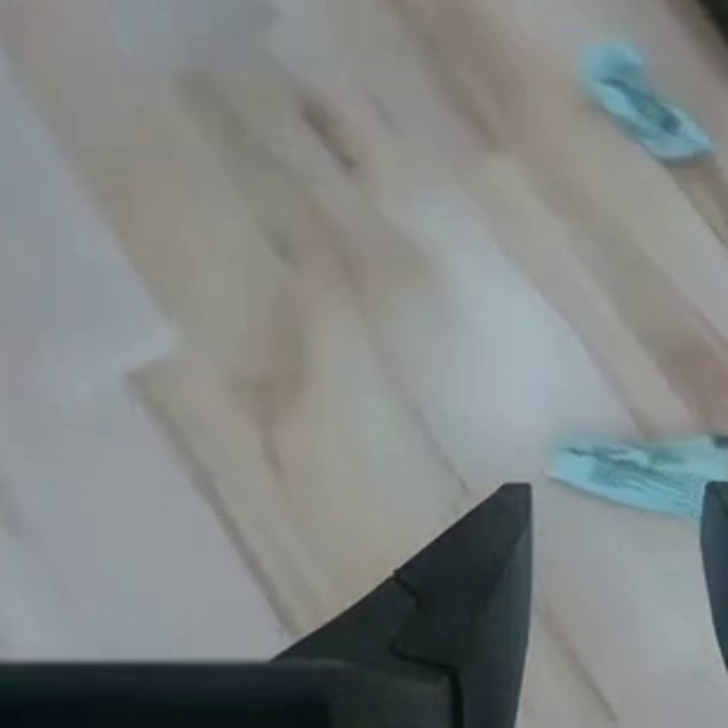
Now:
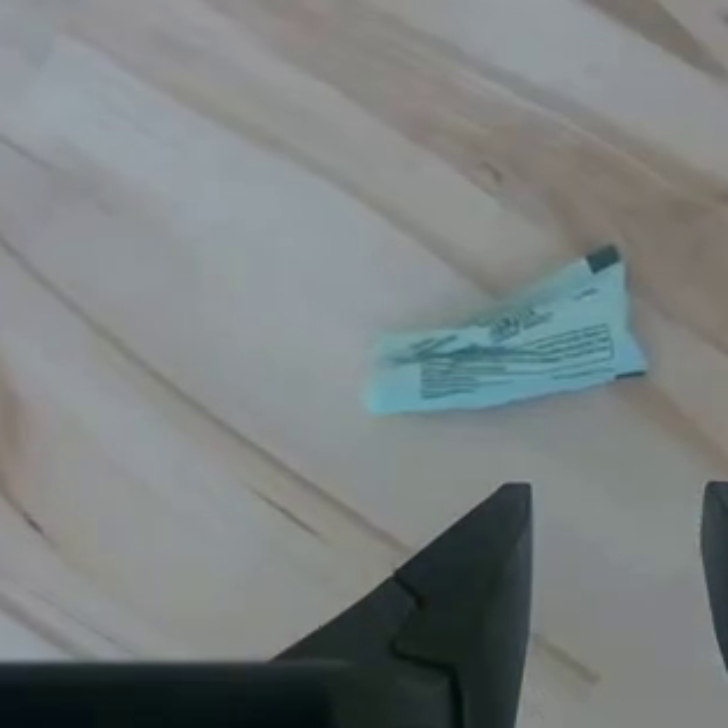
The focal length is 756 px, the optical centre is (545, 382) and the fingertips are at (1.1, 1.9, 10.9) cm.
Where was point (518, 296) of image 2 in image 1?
[664, 443]
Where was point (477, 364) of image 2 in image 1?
[631, 473]
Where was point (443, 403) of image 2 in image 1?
[599, 489]
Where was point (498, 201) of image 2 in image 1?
[667, 382]
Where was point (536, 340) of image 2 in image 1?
[672, 473]
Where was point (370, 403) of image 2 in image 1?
[556, 470]
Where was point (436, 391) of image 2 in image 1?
[598, 480]
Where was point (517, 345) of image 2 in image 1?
[661, 471]
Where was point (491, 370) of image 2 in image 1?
[637, 480]
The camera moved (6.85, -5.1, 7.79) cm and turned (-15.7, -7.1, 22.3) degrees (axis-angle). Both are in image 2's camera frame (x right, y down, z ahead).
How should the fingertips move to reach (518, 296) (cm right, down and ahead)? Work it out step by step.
Same point in image 1: (664, 443)
Lens distortion: small
Corrected for the turn = (664, 443) rotated by (15.7, 7.1, -22.3) degrees = (739, 166)
Disparity in x = 739 − 518 = 221 px
Pixels from centre = 739 − 545 = 194 px
Depth = (focal length × move right − pixels from centre × move ahead) ÷ disparity = (756 × 6.85 − 194 × 7.79) ÷ 221 = (5178.6 − 1511.26) ÷ 221 = 3667.34 ÷ 221 = 16.6 cm
Right of the camera = (x − centre x) × depth ÷ focal length = (518 − 545) × 16.6 ÷ 756 = -0.6 cm
Down from the camera = (y − centre y) × depth ÷ focal length = (296 − 382) × 16.6 ÷ 756 = -1.9 cm
Offset = (right, down, depth) − fingertips = (-0.6, -1.9, 16.6) − (1.1, 1.9, 10.9) = (-1.7, -3.8, 5.7) cm
Between the fingers? no
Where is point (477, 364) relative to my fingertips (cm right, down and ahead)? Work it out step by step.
Same point in image 1: (631, 473)
Lens distortion: small
Corrected for the turn = (631, 473) rotated by (15.7, 7.1, -22.3) degrees = (716, 209)
Disparity in x = 716 − 477 = 239 px
Pixels from centre = 716 − 545 = 171 px
Depth = (focal length × move right − pixels from centre × move ahead) ÷ disparity = (756 × 6.85 − 171 × 7.79) ÷ 239 = (5178.6 − 1332.09) ÷ 239 = 3846.51 ÷ 239 = 16.1 cm
Right of the camera = (x − centre x) × depth ÷ focal length = (477 − 545) × 16.1 ÷ 756 = -1.4 cm
Down from the camera = (y − centre y) × depth ÷ focal length = (364 − 382) × 16.1 ÷ 756 = -0.4 cm
Offset = (right, down, depth) − fingertips = (-1.4, -0.4, 16.1) − (1.1, 1.9, 10.9) = (-2.5, -2.3, 5.2) cm
Between the fingers? no
